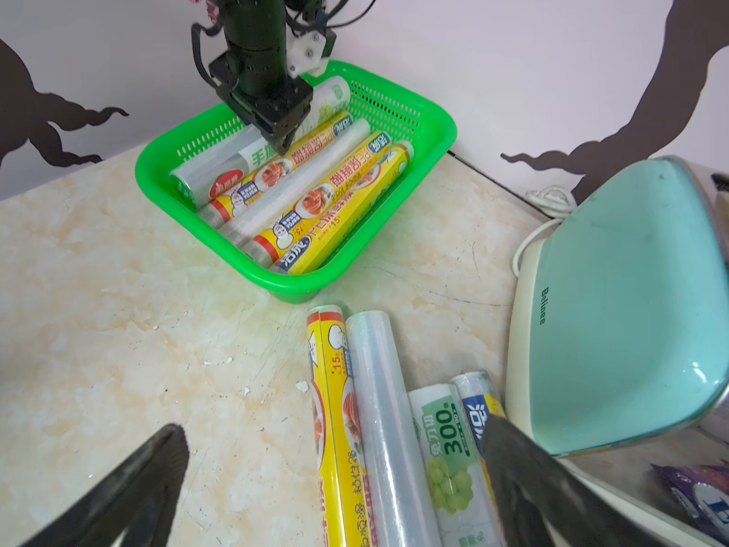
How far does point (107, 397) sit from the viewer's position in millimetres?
268

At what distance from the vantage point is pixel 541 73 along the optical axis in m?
0.46

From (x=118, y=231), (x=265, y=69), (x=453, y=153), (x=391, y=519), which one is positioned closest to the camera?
(x=391, y=519)

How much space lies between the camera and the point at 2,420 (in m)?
0.24

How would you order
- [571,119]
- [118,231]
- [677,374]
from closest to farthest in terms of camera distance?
[677,374]
[118,231]
[571,119]

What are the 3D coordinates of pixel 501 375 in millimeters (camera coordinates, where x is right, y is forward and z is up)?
(148, 357, -103)

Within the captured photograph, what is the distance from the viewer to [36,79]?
361mm

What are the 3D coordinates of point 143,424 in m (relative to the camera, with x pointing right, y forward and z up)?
(-0.202, 0.264, -0.128)

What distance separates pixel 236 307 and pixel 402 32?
529 mm

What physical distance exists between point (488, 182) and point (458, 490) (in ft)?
1.43

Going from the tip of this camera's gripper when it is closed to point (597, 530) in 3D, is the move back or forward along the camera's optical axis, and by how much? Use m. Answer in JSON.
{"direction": "back", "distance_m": 0.031}

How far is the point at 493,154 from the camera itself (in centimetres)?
55.6

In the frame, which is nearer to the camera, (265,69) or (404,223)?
(265,69)

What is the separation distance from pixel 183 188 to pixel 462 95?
1.541 feet

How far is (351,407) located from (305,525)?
0.09 metres

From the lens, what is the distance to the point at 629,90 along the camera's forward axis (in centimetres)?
41.8

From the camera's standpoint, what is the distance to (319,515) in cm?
25.9

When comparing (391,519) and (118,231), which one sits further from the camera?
(118,231)

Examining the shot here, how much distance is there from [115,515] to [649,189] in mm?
369

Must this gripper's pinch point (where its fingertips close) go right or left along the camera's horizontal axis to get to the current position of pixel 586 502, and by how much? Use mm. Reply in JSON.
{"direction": "right", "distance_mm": 55}

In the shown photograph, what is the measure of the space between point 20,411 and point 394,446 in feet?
1.10

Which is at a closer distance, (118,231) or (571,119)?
(118,231)

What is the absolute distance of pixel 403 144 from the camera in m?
0.48

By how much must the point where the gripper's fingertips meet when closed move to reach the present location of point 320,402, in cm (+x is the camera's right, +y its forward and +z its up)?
(-3.1, 17.5, -5.8)

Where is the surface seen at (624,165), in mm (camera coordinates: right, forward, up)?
(358, 461, 141)

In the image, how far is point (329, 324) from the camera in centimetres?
30.8

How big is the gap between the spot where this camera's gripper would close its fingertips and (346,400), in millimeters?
187
